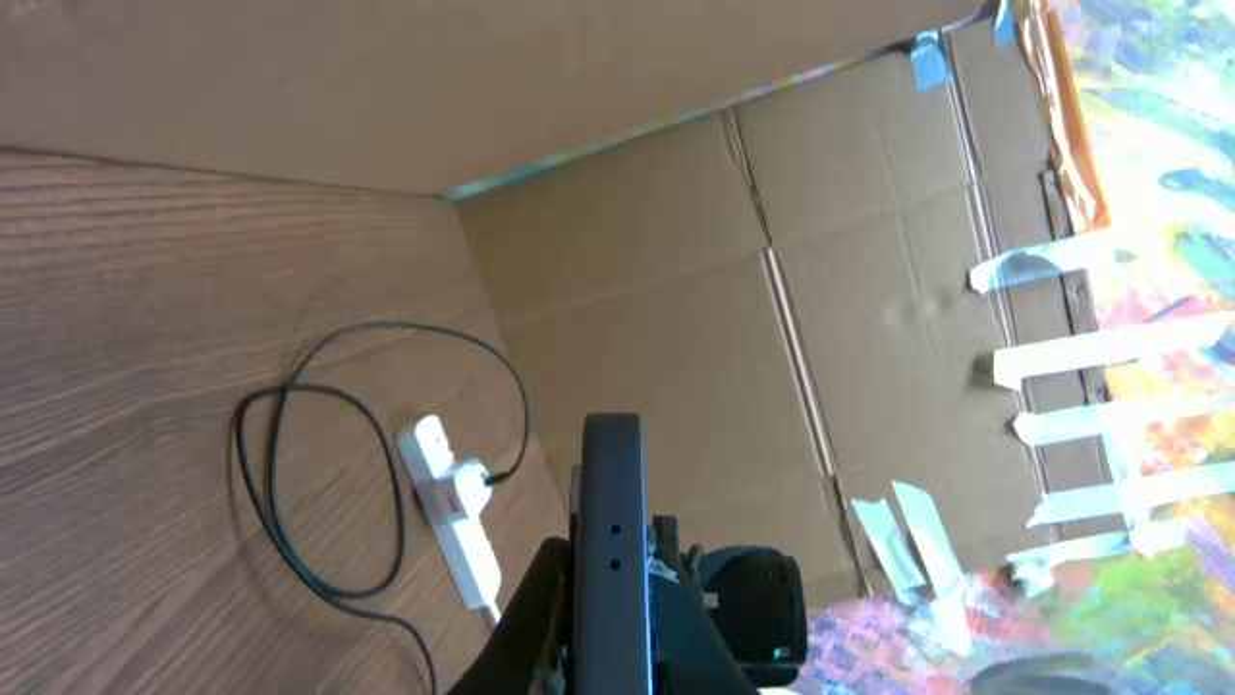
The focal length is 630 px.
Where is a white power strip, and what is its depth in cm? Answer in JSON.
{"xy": [452, 491], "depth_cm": 61.5}
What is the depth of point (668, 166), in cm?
93.5
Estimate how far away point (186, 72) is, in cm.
33.3
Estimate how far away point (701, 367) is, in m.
0.99
